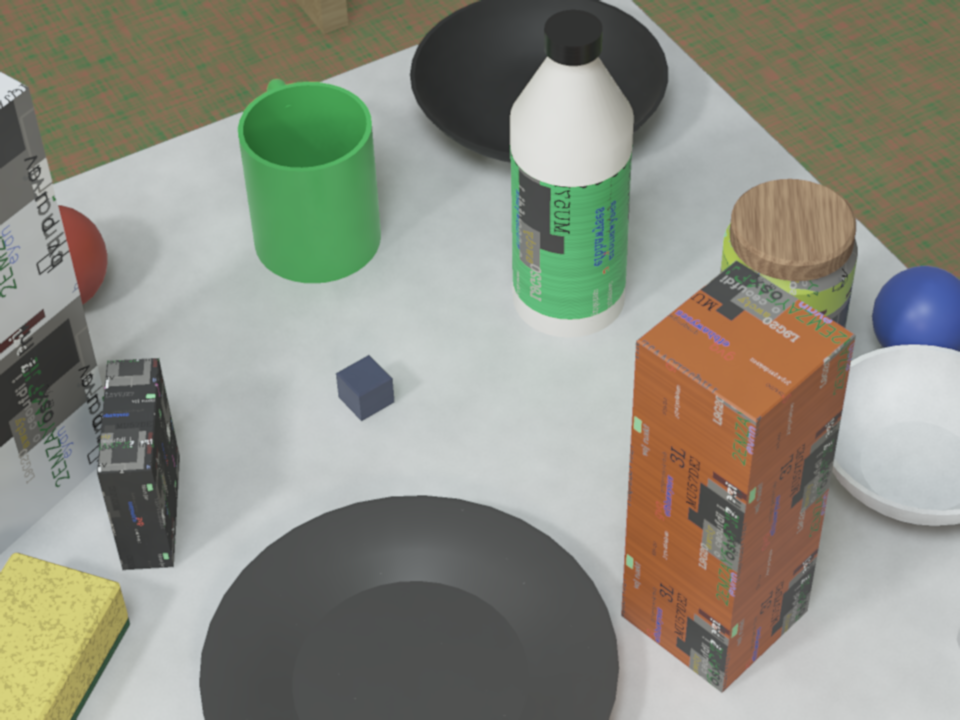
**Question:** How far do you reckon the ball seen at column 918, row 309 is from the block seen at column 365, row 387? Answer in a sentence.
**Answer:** As the crow flies, the ball seen at column 918, row 309 to the block seen at column 365, row 387 is 30.5 cm.

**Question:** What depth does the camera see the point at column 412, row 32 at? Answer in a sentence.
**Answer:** Relative to the camera, the point at column 412, row 32 sits at a depth of 273.7 cm.

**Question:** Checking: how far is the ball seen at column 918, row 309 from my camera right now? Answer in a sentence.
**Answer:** The estimated depth of the ball seen at column 918, row 309 from the camera is 109.0 cm.

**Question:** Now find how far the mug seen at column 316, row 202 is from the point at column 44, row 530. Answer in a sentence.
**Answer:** Between the point at column 44, row 530 and the mug seen at column 316, row 202, the distance is 23.9 cm.

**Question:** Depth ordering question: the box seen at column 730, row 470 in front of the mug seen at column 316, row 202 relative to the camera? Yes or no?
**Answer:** yes

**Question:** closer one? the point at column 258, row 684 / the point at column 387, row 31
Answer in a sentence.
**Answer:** Looking at the point at column 258, row 684 and the point at column 387, row 31, what sits nearer the lens is the point at column 258, row 684.

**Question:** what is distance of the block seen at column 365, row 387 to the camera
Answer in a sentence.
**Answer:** The estimated depth of the block seen at column 365, row 387 from the camera is 109.8 cm.

